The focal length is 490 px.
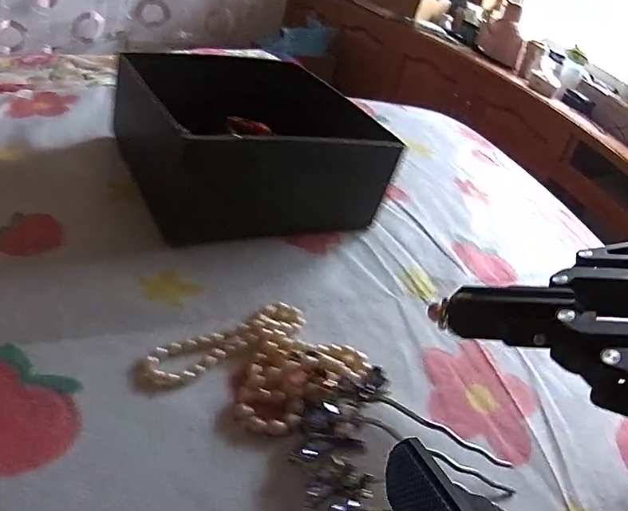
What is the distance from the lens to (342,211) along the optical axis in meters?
0.266

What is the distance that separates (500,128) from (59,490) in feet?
5.117

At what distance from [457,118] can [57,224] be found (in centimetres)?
156.2

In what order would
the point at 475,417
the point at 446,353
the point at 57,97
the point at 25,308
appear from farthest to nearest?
the point at 57,97, the point at 446,353, the point at 475,417, the point at 25,308

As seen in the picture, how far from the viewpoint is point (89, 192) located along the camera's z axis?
0.784ft

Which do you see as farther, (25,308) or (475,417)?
(475,417)

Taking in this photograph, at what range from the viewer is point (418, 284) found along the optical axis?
261 millimetres

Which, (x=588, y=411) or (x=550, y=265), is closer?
(x=588, y=411)

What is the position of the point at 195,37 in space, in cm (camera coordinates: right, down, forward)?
(-47.9, -99.8, 202.6)

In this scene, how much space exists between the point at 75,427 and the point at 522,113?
151.5 centimetres

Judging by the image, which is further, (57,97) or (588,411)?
(57,97)

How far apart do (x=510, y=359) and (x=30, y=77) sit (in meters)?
1.220

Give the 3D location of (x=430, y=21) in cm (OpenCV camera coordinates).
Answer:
(50.1, -90.9, 175.1)

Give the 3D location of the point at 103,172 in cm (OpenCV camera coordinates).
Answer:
(-11.7, -4.9, 25.7)

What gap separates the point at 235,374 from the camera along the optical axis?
6.93 inches

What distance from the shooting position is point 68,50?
1.766m

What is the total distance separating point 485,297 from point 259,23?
228.1cm

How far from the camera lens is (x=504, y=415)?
0.205m

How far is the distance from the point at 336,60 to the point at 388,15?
332 mm

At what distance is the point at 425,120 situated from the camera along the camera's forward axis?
51.4 centimetres

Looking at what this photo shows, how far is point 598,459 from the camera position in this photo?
8.00 inches

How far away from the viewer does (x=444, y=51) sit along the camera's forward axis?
5.138 feet

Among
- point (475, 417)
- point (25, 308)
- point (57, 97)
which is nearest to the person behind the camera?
point (25, 308)
